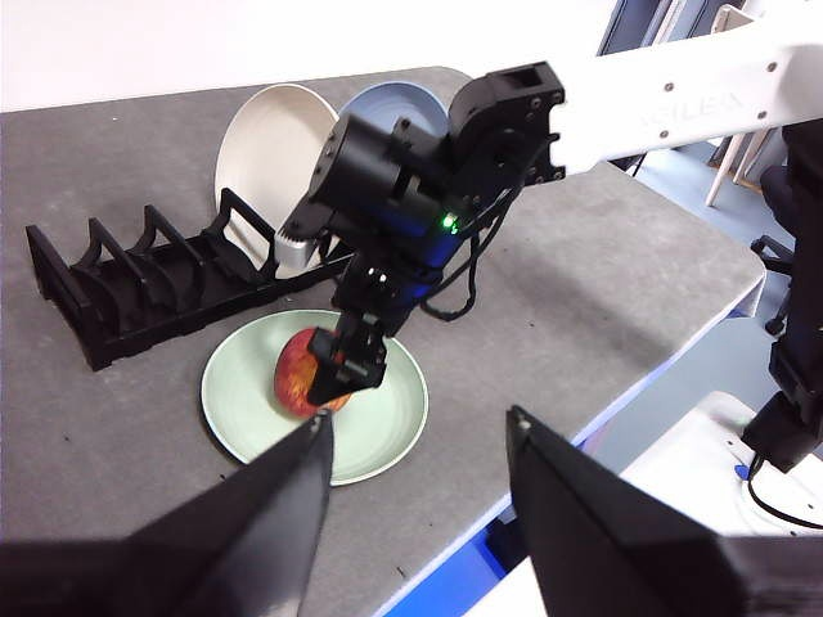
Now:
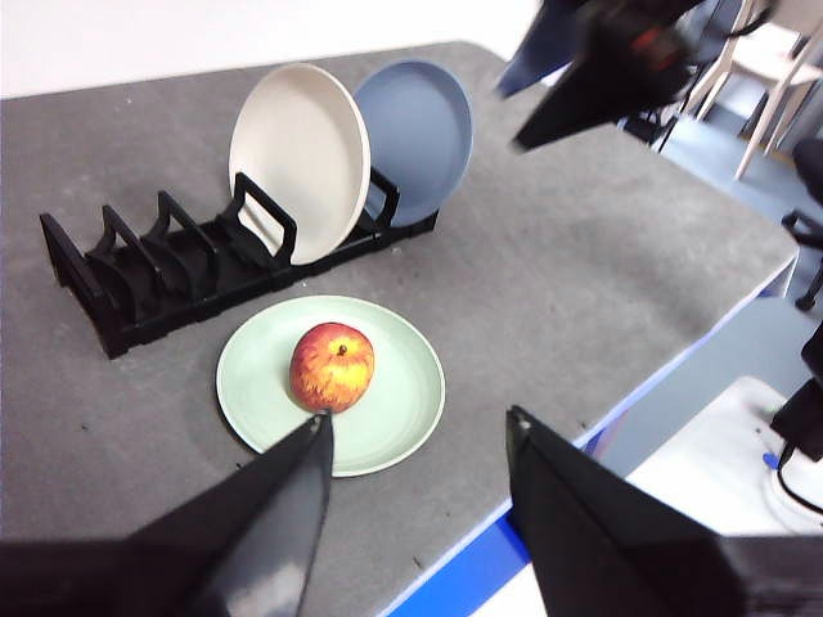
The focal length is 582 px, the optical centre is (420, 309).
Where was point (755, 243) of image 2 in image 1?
[725, 264]
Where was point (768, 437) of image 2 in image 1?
[739, 449]
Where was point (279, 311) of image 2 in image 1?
[264, 324]
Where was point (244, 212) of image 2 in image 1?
[230, 228]
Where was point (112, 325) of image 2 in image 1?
[97, 337]
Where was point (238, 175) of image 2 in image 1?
[224, 191]
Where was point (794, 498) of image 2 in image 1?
[764, 508]
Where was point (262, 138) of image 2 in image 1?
[249, 155]
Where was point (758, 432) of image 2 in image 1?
[729, 444]
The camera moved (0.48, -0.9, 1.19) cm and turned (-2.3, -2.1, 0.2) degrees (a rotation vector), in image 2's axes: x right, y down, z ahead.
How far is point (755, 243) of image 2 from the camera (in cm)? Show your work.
Same point in image 1: (725, 264)
Lens distortion: small
With the camera's turn undone = (725, 264) rotated by (2.3, 2.1, -0.2) degrees = (754, 238)
Parallax in y = 238 − 243 = -5 px, too small to triangulate
Depth ≈ 89.1 cm
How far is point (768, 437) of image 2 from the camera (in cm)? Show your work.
Same point in image 1: (739, 449)
Lens distortion: small
With the camera's turn undone = (739, 449) rotated by (2.3, 2.1, -0.2) degrees = (765, 426)
Parallax in y = 426 − 437 = -11 px
Pixels from centre = 426 − 309 = 117 px
Depth = (focal length × move down − pixels from centre × move ahead) ÷ parallax = (582 × (-0.9) − 117 × 1.19) ÷ (-11) = (-523.8 − 139.23) ÷ (-11) = -663.03 ÷ (-11) = 60.3 cm
